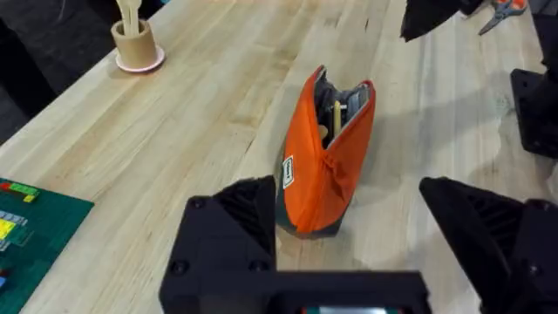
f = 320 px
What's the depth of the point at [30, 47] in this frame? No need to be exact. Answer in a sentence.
The point at [30, 47] appears at a camera distance of 190 cm.
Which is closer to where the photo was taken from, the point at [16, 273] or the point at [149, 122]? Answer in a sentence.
Comparing the point at [16, 273] and the point at [149, 122], the smaller distance from the camera belongs to the point at [16, 273].
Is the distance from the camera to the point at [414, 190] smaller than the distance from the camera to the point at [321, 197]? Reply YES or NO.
NO
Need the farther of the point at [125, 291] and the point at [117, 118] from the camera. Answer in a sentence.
Of the point at [125, 291] and the point at [117, 118], the one with the larger depth is the point at [117, 118].
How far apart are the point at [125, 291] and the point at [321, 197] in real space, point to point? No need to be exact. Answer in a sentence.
The Euclidean distance from the point at [125, 291] to the point at [321, 197] measures 22 cm.
